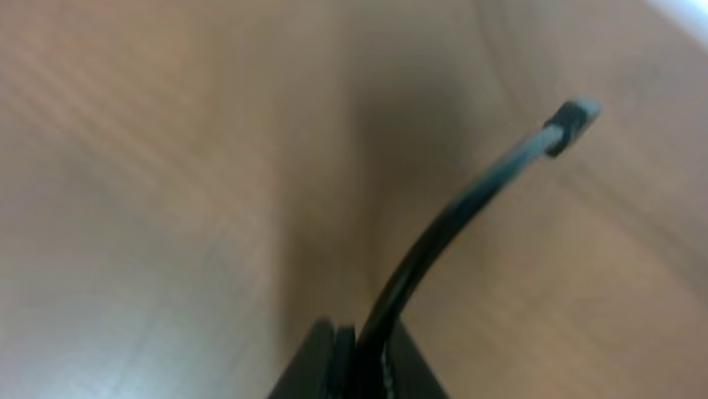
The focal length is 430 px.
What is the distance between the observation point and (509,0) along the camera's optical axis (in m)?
0.274

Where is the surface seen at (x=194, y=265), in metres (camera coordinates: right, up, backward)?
(-0.072, -0.030, -0.196)

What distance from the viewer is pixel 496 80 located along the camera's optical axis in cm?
25.9

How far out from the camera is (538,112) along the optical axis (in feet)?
0.856

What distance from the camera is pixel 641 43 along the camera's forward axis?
294 millimetres

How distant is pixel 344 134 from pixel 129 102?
105 mm

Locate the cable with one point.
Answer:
[464,218]

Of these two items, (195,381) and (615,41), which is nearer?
(195,381)

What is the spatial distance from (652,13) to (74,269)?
39.2 centimetres

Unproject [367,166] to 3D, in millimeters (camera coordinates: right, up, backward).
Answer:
(7, 17, -227)

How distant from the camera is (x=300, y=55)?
0.231m

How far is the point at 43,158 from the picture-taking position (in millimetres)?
191

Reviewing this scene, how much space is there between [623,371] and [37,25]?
350 millimetres

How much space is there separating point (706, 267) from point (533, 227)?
0.409 feet

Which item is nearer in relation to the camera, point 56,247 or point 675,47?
point 56,247

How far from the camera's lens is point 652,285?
25.3 cm

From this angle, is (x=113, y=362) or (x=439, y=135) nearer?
(x=113, y=362)

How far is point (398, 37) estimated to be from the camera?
9.79 inches
